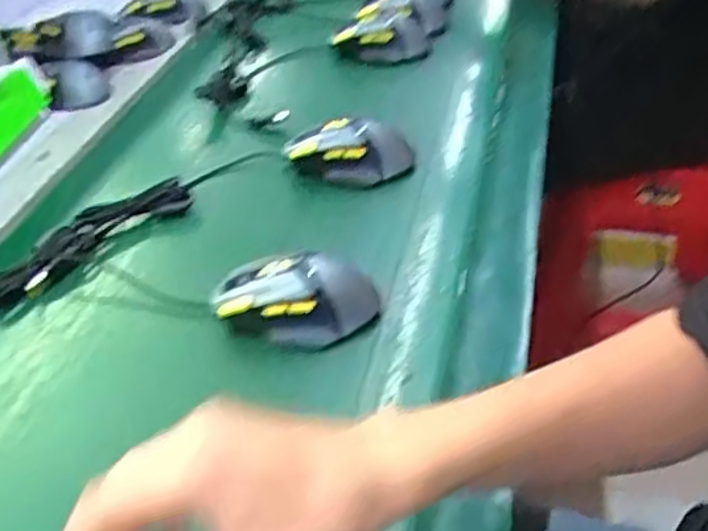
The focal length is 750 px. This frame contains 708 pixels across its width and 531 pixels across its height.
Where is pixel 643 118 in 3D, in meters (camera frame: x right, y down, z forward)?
(0.437, -0.222, 1.130)

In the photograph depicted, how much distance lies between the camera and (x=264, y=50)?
0.92m

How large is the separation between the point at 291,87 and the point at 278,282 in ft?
1.25

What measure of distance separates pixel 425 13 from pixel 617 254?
2.978 feet

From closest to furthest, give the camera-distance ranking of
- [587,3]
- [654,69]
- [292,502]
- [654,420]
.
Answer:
[292,502] → [654,420] → [587,3] → [654,69]

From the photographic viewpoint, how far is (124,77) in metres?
0.87

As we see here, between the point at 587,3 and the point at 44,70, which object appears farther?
the point at 587,3

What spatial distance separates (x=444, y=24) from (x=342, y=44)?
0.642ft

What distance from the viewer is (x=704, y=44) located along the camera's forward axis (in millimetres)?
1094

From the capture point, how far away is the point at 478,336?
52.4 centimetres

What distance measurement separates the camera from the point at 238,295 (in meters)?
0.53

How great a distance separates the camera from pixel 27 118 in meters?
0.83

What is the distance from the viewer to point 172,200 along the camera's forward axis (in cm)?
65.6

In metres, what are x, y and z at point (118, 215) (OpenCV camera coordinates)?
(-0.201, -0.042, 0.640)

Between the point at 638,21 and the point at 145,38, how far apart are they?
0.66 meters

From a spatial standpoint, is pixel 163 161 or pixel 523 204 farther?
pixel 163 161

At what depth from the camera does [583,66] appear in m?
1.03

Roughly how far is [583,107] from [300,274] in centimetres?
69.4

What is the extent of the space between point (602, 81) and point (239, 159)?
1.980 feet

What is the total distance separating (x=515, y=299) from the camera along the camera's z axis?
1.772ft

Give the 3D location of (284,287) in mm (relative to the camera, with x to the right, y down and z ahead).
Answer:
(-49, 15, 526)

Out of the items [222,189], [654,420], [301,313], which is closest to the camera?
[654,420]
